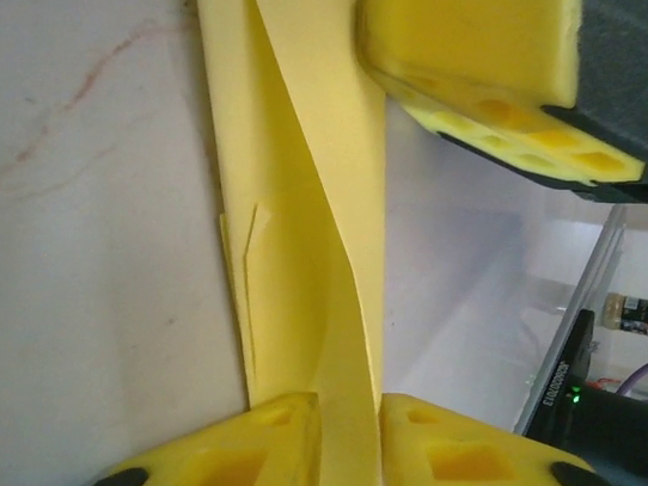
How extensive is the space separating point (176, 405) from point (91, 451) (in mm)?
13

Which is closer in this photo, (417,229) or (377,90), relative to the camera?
(377,90)

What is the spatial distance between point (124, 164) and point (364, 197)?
0.169ft

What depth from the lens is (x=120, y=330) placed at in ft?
0.214

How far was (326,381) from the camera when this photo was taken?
0.095 metres

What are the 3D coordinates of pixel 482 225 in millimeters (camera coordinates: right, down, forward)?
(57, -6, 168)

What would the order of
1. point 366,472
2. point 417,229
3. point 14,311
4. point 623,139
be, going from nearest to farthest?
point 14,311
point 623,139
point 366,472
point 417,229

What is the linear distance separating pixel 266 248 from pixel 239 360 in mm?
21

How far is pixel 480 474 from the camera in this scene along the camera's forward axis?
0.072m

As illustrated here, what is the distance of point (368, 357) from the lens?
9.6 centimetres

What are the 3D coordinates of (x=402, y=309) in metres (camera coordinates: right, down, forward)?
(0.022, 0.019, 0.130)

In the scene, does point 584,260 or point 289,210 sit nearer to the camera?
point 289,210

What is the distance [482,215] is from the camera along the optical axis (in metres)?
0.166

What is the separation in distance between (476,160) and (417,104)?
6.3cm

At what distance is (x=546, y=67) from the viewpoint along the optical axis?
7.1 centimetres

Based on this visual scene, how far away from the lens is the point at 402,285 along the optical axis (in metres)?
0.127

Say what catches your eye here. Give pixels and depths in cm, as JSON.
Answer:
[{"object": "paper", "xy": [315, 137], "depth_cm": 8.6}]

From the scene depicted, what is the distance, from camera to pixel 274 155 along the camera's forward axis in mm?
79
